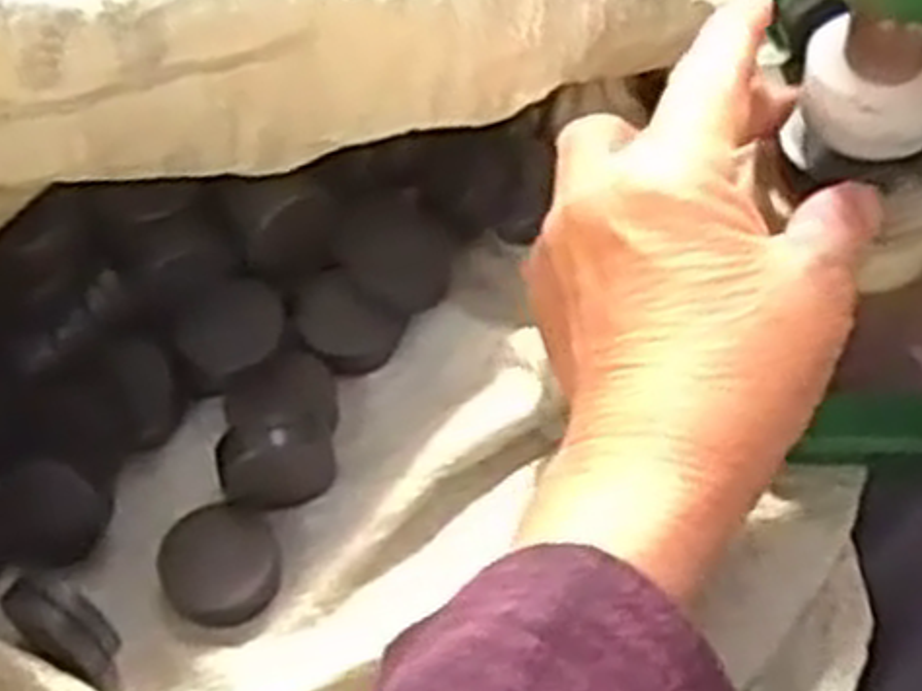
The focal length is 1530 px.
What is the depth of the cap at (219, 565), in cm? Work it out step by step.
Edges: (156, 566), (282, 566)
Physical span ~ 3.5 cm
Apparent span = 282 - 156 = 126 px
Depth = focal length * physical span / apparent span = 1530 * 3.5 / 126 = 42.5 cm
